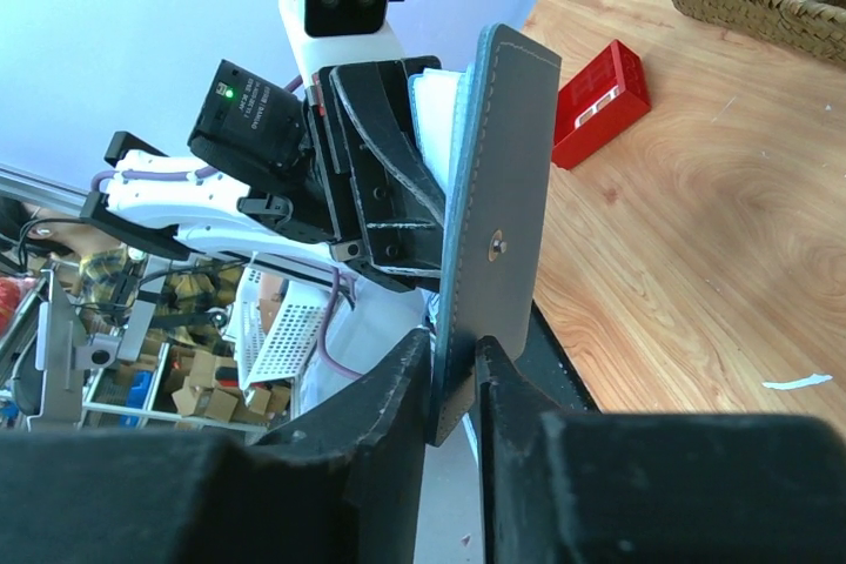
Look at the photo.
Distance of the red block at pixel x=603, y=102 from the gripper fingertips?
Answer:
34.3 centimetres
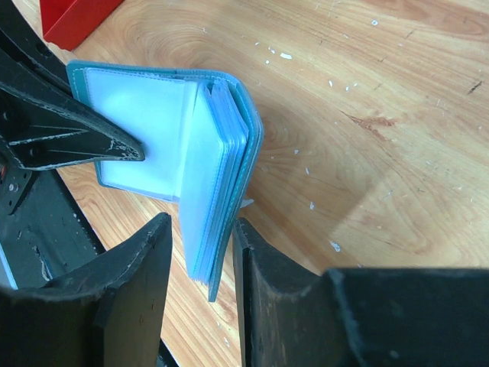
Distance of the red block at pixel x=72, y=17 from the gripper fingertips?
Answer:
29.0 centimetres
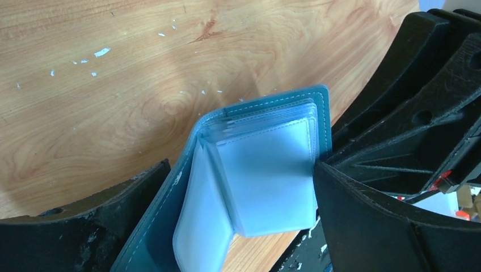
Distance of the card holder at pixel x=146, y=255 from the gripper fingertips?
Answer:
7.2 centimetres
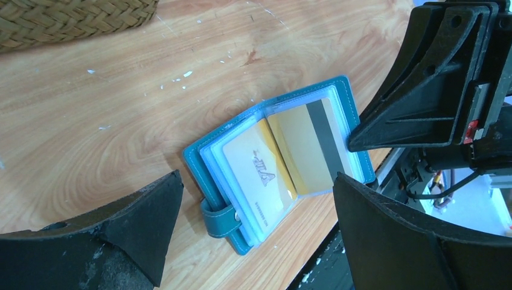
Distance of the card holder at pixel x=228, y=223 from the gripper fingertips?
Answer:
6.1 centimetres
